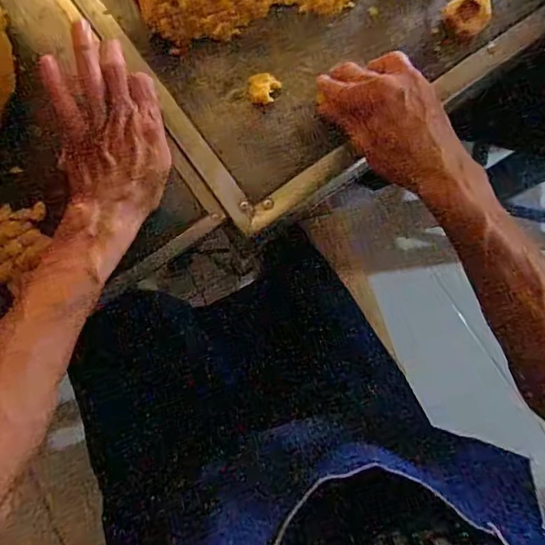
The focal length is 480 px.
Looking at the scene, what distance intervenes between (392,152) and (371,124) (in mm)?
30

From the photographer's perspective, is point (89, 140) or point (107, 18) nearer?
point (89, 140)

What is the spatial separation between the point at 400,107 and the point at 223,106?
17.2 centimetres

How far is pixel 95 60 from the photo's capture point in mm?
356

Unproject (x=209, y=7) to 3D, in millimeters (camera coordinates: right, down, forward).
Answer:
(-62, -264, 434)

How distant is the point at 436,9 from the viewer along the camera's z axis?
0.46 m

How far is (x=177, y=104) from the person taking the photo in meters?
0.44

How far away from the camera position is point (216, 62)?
44.9 centimetres

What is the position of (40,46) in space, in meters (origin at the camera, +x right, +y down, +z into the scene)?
(-0.235, -0.230, 0.443)

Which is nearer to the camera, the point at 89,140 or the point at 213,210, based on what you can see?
the point at 89,140

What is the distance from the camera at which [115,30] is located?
1.436 ft

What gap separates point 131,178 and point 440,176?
0.25 metres

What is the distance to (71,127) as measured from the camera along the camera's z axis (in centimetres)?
36.1

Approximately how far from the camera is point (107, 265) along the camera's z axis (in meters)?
0.38

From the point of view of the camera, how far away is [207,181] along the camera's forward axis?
43.6 cm

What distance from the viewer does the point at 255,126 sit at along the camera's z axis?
0.45 metres

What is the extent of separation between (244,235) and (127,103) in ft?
0.50

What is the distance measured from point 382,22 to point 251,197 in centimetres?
23.0

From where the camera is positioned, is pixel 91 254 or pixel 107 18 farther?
pixel 107 18

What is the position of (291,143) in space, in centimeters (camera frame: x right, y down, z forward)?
(1.7, -12.5, 44.2)

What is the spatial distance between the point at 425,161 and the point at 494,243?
0.266 feet
